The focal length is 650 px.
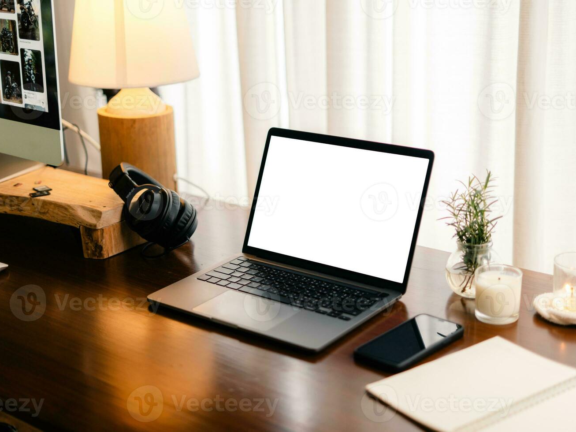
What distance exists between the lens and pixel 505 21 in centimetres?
153

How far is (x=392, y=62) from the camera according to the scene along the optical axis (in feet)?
5.72

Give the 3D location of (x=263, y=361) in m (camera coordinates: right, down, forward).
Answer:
(-0.03, 0.19, 0.84)

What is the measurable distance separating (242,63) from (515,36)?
0.87 metres

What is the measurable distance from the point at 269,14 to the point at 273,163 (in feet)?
3.27

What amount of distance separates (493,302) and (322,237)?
0.95ft

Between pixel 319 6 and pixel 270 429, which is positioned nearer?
pixel 270 429

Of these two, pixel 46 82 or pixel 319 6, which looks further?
pixel 319 6

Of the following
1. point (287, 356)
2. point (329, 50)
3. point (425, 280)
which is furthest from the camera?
point (329, 50)

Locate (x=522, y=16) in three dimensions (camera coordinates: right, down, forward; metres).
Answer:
(0.54, -0.46, 1.48)

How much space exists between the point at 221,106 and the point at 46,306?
4.38ft

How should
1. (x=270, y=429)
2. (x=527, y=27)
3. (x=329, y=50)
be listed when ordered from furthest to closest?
(x=329, y=50), (x=527, y=27), (x=270, y=429)

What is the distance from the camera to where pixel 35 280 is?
1.12 meters

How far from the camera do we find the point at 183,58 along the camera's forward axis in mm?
1425

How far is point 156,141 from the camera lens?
1.47 metres

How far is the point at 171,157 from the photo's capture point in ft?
4.96

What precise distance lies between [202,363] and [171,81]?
0.75m

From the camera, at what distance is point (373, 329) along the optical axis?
2.98 ft

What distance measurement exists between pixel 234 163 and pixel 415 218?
4.52 feet

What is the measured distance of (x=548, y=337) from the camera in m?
0.86

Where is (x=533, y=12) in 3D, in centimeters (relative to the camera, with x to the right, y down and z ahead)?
(55, -46, 146)

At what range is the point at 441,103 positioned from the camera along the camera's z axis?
1.70 m

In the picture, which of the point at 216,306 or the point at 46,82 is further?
the point at 46,82
